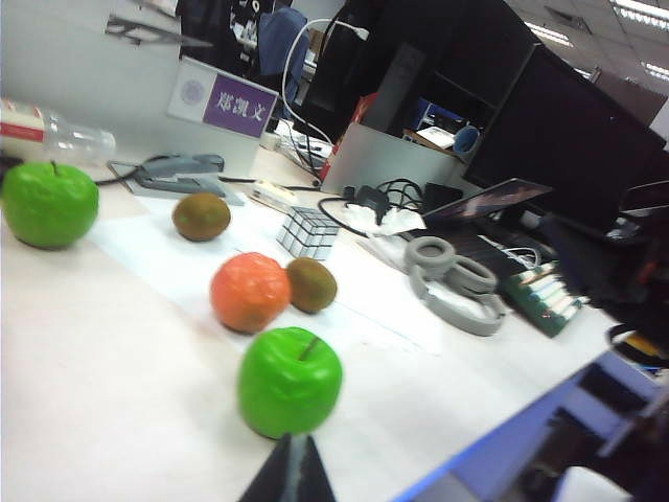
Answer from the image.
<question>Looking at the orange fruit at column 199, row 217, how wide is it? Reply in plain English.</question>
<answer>The orange fruit at column 199, row 217: about 6.6 cm.</answer>
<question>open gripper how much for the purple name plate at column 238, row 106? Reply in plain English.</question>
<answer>7.8 cm</answer>
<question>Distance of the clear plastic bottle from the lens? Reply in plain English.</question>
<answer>Around 54.9 cm.</answer>
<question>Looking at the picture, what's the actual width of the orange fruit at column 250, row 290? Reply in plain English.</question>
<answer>Close to 7.5 cm.</answer>
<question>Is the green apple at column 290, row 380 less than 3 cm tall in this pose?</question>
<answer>No</answer>
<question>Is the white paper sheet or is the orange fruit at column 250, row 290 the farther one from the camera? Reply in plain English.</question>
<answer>The farther one is the white paper sheet.</answer>
